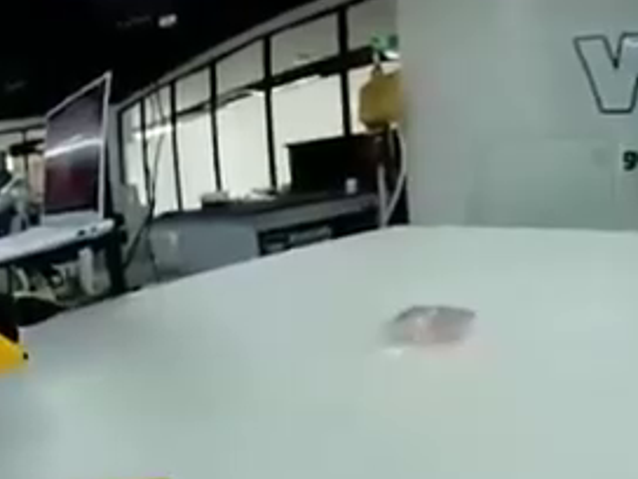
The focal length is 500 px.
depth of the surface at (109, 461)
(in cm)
30.7 centimetres
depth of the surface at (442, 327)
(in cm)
46.1 centimetres
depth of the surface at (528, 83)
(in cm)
256.4 centimetres
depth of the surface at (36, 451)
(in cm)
32.0 centimetres
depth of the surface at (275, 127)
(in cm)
471.1 centimetres
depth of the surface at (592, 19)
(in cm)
230.2 centimetres
